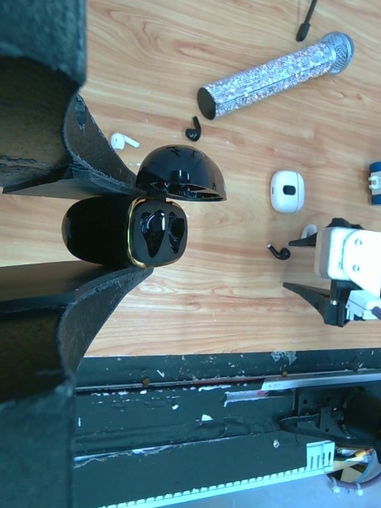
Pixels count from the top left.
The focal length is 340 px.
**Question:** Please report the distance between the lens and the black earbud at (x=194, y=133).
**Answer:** around 15.4 in

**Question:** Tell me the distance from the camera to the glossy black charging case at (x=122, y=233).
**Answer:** around 4.1 in

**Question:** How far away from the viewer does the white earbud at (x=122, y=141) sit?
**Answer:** around 14.2 in

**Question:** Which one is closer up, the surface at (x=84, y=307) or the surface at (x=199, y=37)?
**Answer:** the surface at (x=84, y=307)

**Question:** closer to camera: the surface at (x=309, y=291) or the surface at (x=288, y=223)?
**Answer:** the surface at (x=309, y=291)

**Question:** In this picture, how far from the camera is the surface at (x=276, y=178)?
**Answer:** around 16.7 in

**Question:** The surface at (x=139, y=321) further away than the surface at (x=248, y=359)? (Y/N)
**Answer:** N

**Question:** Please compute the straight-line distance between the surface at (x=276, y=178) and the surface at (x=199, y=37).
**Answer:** around 7.7 in

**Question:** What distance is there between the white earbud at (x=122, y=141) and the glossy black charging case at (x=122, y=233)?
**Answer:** around 11.3 in

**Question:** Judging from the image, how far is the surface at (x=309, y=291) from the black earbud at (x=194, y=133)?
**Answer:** around 8.7 in

